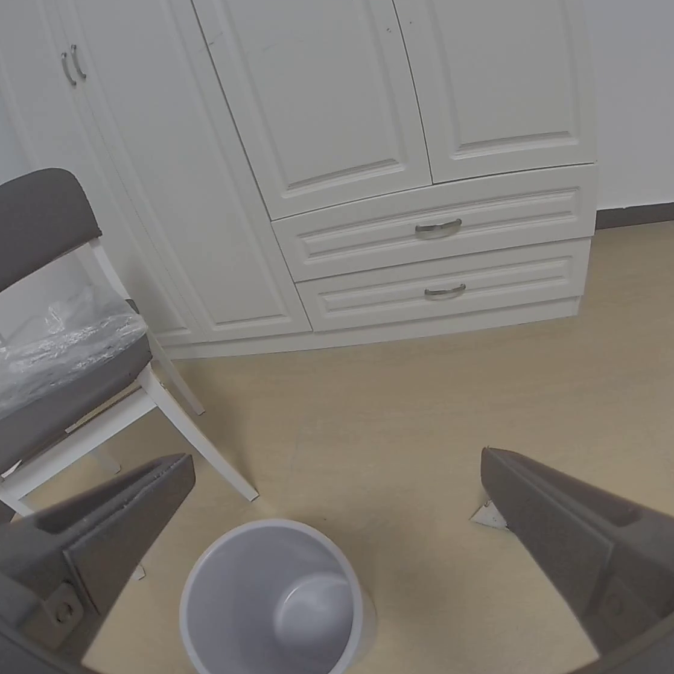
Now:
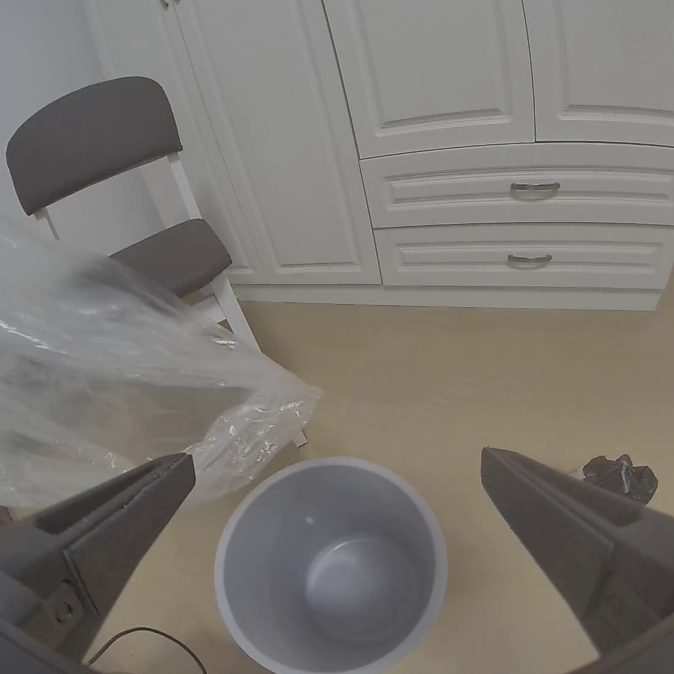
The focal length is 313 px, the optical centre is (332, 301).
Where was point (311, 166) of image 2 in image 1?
[228, 230]
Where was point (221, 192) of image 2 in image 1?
[149, 261]
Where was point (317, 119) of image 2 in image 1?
[227, 186]
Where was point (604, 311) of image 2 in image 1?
[527, 324]
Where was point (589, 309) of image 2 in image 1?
[511, 324]
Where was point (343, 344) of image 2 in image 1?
[283, 393]
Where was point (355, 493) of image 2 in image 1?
[291, 544]
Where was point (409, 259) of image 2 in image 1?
[333, 304]
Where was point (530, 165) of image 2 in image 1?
[430, 206]
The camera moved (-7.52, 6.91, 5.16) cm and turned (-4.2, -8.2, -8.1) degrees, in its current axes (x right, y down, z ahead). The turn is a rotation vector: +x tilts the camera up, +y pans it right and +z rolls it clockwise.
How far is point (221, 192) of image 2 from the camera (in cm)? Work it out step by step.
Same point in image 1: (149, 261)
Lens distortion: too large to triangulate
Depth ≈ 91.0 cm
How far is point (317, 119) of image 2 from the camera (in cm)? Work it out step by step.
Same point in image 1: (227, 186)
Lens distortion: too large to triangulate
Depth ≈ 68.5 cm
